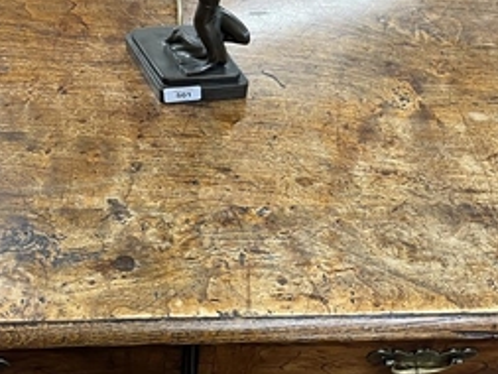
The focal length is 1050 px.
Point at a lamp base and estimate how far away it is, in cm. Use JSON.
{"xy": [176, 75], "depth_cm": 113.3}
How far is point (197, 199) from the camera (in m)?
1.067
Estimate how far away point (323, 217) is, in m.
1.061
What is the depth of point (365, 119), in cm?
115.1
